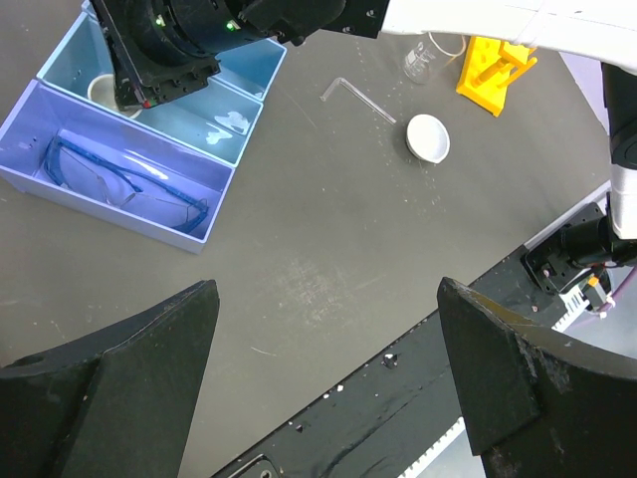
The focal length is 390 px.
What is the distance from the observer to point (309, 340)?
0.410 m

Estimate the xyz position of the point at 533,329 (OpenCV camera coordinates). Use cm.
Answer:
(5.1, 2.2, 9.3)

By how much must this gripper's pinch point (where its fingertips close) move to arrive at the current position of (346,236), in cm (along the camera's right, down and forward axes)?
(2.6, -2.3, 30.4)

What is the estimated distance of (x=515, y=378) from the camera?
0.284ft

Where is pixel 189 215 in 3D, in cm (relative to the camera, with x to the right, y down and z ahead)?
(-13.4, -2.4, 38.8)

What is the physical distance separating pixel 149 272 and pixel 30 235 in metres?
0.104

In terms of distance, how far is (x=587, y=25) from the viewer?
0.670 ft

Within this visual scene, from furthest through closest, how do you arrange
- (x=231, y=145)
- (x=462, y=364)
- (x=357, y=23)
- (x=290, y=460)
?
(x=231, y=145)
(x=290, y=460)
(x=357, y=23)
(x=462, y=364)

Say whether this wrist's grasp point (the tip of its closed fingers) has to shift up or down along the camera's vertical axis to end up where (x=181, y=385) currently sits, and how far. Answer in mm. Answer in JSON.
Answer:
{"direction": "down", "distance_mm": 24}

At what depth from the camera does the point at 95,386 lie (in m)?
0.073

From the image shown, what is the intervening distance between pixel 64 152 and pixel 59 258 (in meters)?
0.098

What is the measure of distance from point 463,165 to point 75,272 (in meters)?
0.483

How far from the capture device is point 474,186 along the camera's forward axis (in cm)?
54.3

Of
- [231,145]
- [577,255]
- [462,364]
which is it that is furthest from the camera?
[577,255]

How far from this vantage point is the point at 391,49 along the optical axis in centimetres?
54.4

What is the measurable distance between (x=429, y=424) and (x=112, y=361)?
431 millimetres

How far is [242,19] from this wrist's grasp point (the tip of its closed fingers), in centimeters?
16.3

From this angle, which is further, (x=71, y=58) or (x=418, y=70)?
(x=418, y=70)

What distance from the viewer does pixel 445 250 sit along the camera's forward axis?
0.500 m

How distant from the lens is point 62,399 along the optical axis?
0.064m

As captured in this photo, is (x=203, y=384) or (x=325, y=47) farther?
(x=325, y=47)

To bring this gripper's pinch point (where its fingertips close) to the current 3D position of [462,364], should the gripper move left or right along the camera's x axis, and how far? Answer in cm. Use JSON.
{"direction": "right", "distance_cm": 4.2}

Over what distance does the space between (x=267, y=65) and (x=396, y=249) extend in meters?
0.256

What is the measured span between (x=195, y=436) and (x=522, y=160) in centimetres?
56.9

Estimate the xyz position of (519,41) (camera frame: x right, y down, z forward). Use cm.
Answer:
(11.1, -11.2, 21.8)

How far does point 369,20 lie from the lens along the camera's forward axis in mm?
207

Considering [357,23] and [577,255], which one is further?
[577,255]
